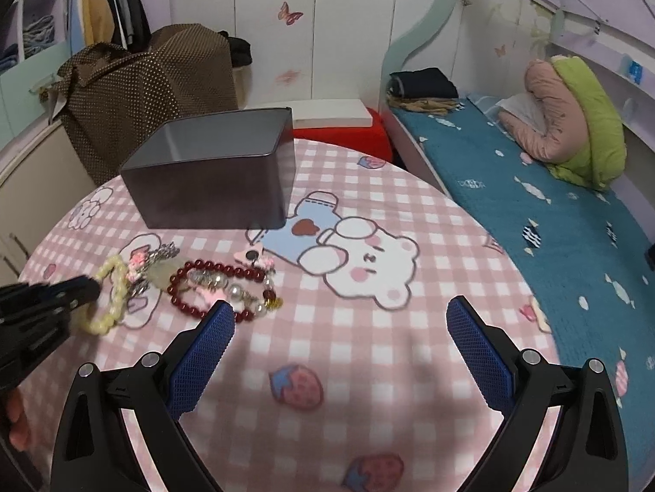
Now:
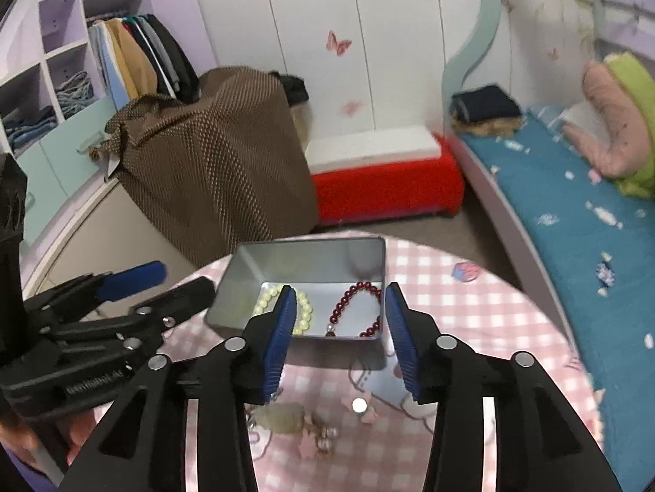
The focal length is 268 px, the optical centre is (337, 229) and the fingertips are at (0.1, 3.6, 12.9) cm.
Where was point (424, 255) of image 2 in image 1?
[332, 149]
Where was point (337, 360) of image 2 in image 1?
[236, 222]
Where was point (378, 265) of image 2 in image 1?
[280, 125]
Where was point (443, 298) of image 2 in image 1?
[347, 177]
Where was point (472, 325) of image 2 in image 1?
[376, 198]
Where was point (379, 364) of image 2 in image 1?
[277, 224]
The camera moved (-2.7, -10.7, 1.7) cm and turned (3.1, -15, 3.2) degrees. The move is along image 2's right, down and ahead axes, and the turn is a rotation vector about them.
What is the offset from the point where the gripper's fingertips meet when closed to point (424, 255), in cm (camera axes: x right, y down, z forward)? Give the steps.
Match in image 1: (332, 149)
Lens distortion: small
Corrected for the turn = (332, 149) rotated by (-3.1, 15, -3.2) degrees = (399, 161)
Parallax in y = 161 - 255 = -94 px
Pixels from centre = 161 - 229 = -68 px
Depth = (focal length × move down - pixels from centre × move ahead) / parallax = (268 × (-10.7) - (-68) × 1.7) / (-94) = (-2867.6 - (-115.6)) / (-94) = -2752 / (-94) = 29.3 cm
Right of the camera ≈ 9.9 cm
Down from the camera ≈ 2.9 cm
From the fingertips = (right, down, depth) - fingertips = (9.9, 2.9, 29.3) - (0.1, 3.6, 12.9) = (9.8, -0.7, 16.4) cm
Would closing now pinch that exact spot? no
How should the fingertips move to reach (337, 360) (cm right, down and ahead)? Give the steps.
Match in image 1: (236, 222)
Lens distortion: too large to triangulate
Depth by eye ≈ 19.5 cm
Right of the camera ≈ 0.0 cm
Down from the camera ≈ 10.4 cm
From the fingertips = (right, down, depth) - fingertips = (0.0, 10.4, 19.5) - (0.1, 3.6, 12.9) = (-0.1, 6.8, 6.6) cm
Would closing now pinch that exact spot? no
